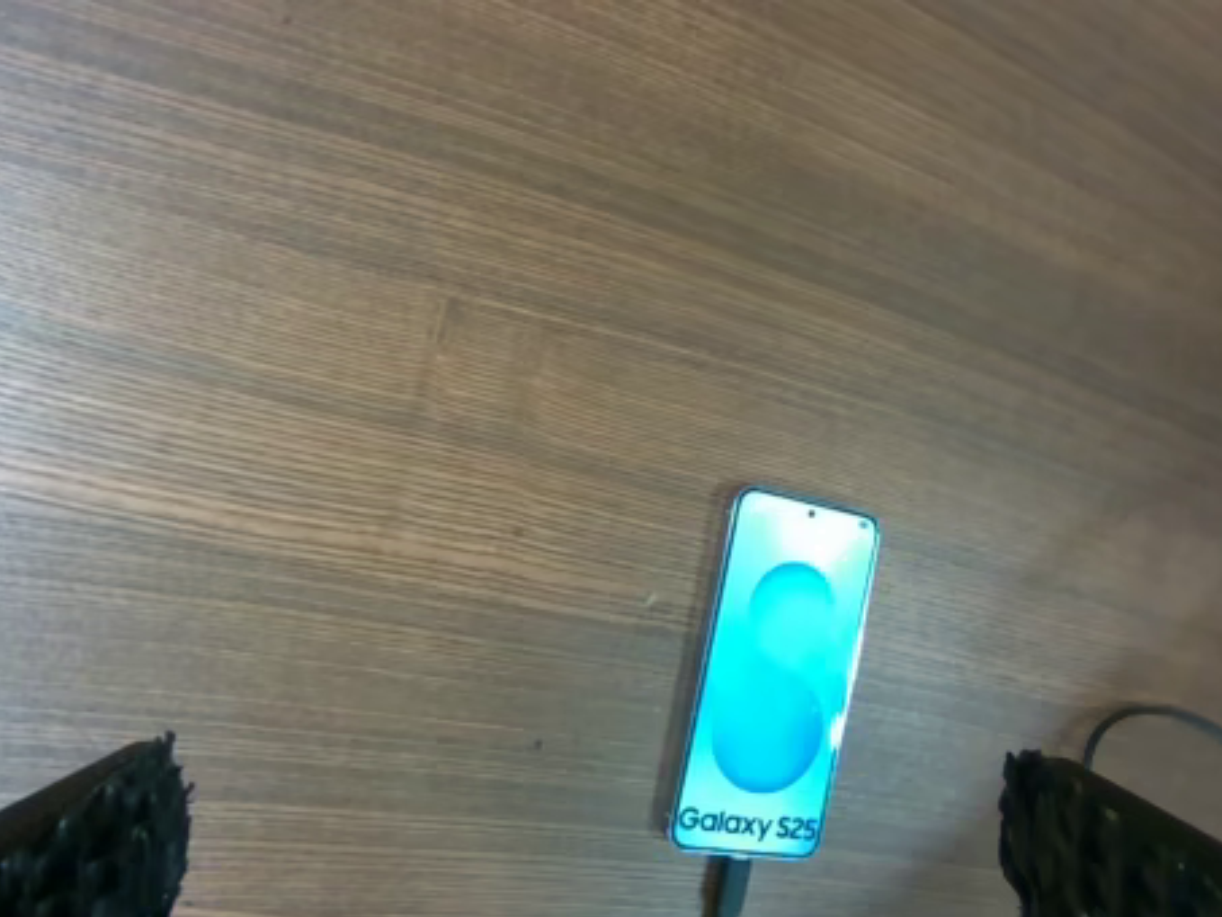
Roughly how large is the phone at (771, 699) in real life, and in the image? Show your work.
True span ≈ 14.3 cm
Edge pixels: (742, 852), (809, 503)
Span in pixels = √((809 − 742)² + (852 − 503)²) = 355 px
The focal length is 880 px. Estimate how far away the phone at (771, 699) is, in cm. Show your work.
Depth = focal length × true span / span in pixels = 880 × 14.3 / 355 = 35.4 cm
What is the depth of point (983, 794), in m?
0.405
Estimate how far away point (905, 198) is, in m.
0.389
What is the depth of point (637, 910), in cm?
34.3
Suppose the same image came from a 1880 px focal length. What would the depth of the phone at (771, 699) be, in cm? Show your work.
Depth = focal length × true span / span in pixels = 1880 × 14.3 / 355 = 75.7 cm
